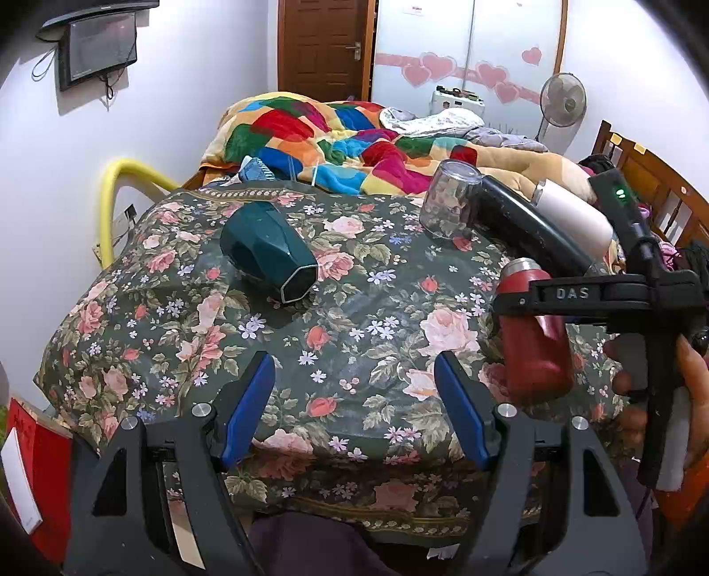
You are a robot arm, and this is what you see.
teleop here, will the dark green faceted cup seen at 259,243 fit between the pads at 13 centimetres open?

Yes.

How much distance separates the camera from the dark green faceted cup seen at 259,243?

220 millimetres.

